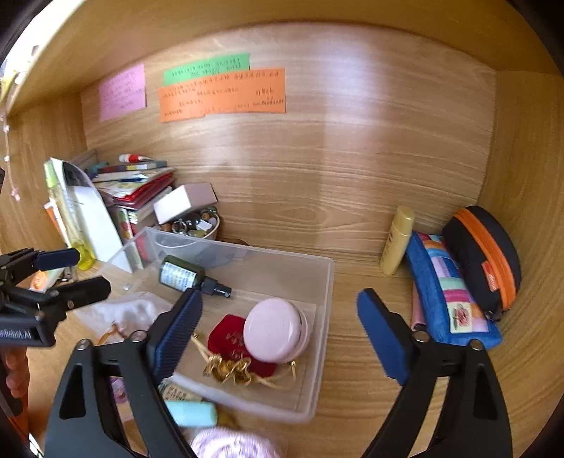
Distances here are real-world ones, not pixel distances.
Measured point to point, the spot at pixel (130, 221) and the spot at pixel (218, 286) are 6.7 in apart.
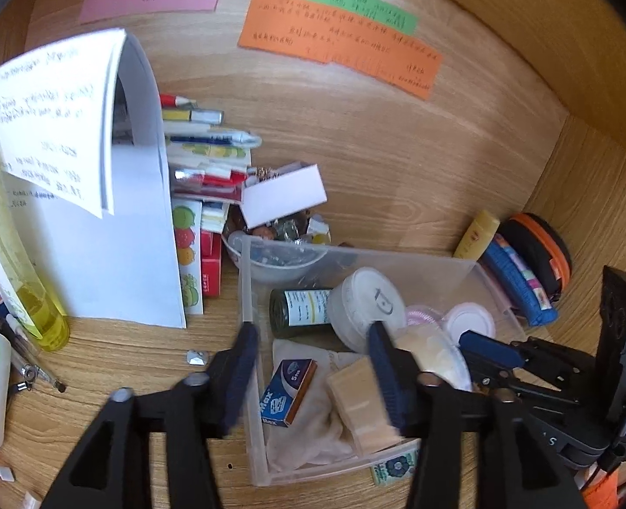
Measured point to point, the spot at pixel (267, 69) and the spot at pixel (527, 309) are 17.2 in apart.
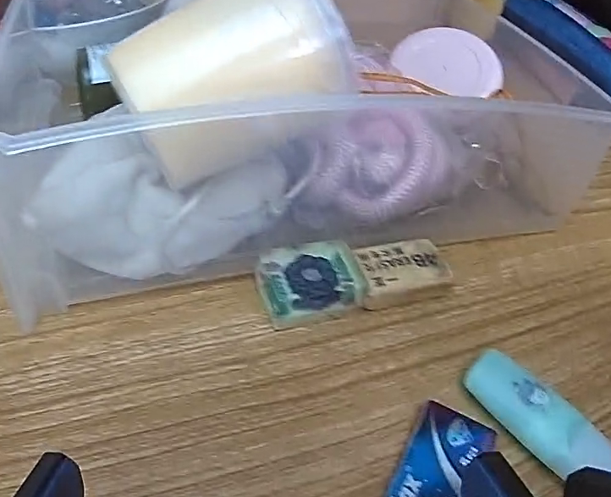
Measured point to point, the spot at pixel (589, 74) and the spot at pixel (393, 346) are 11.6 in apart.
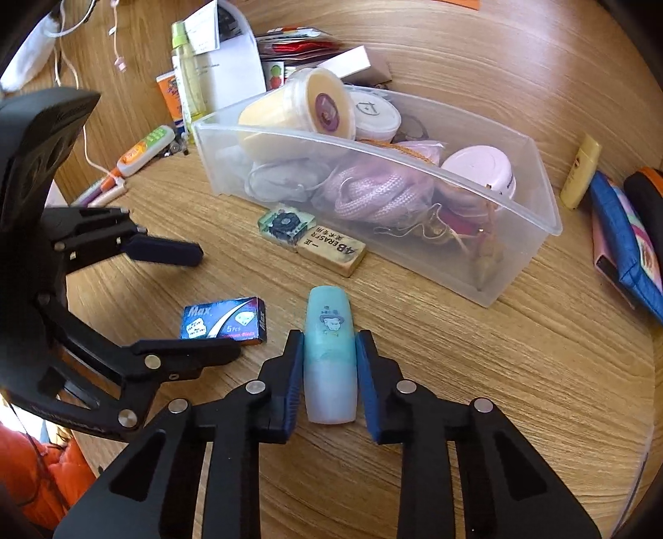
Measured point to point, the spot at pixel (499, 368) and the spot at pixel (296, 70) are 14.0 in apart.
